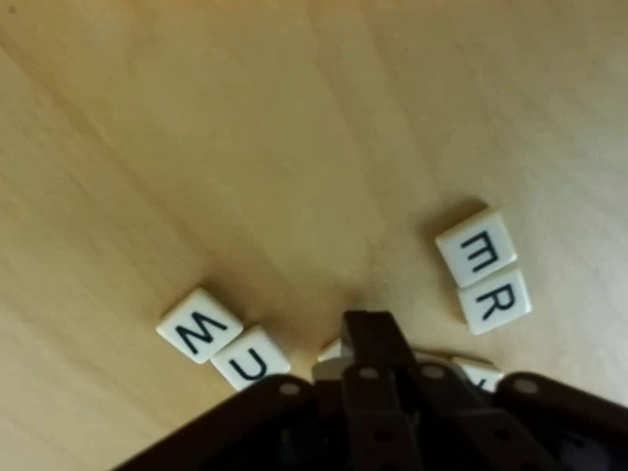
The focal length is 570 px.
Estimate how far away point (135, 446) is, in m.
0.188
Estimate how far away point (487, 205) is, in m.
0.158
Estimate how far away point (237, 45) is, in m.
0.132
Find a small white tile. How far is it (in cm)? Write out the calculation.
Location: (199, 327)
Endpoints: (175, 306), (223, 348)
Size in pixels = sqrt((223 - 175)^2 + (348 - 306)^2) = 64 px
Real size ≈ 1.9 cm
Depth = focal length * real size / size in pixels = 570 * 1.9 / 64 = 16.9 cm
